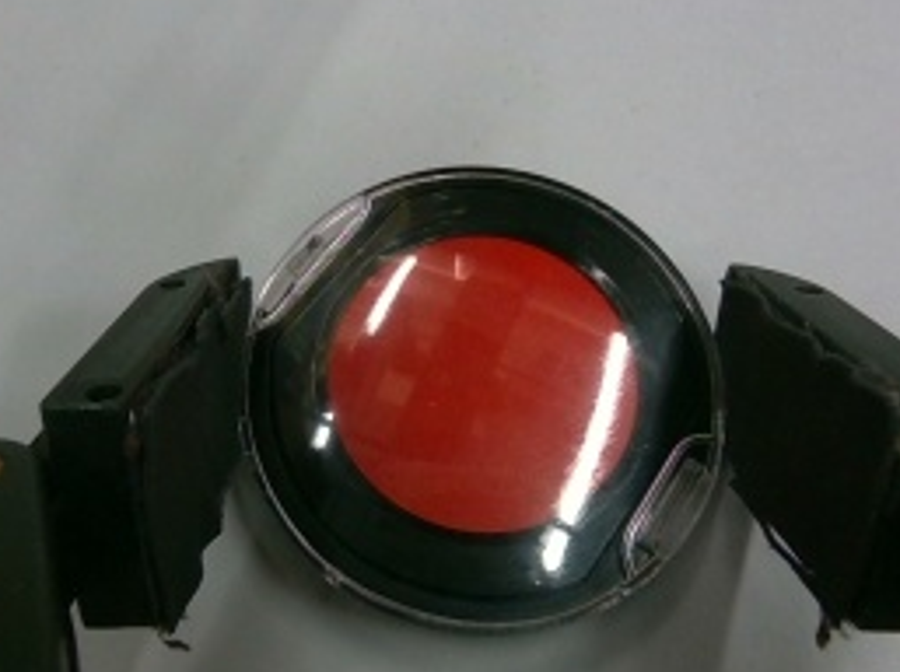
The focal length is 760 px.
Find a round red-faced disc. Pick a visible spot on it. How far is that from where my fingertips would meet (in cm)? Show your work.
Where the fingertips would meet: at (477, 308), depth ≈ 11.2 cm
Round red-faced disc: at (481, 386), depth ≈ 9.8 cm
Forward = object depth - fingertip depth = 9.8 - 11.2 = -1.4 cm
Right of the fingertips ≈ -0.1 cm
Down from the fingertips ≈ 1.0 cm
Total distance = √(forward² + right² + down²) = √((-1.4)² + (-0.1)² + 1.0²) = 1.7 cm
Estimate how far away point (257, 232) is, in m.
0.115
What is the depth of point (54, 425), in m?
0.062
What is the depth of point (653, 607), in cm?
9.4
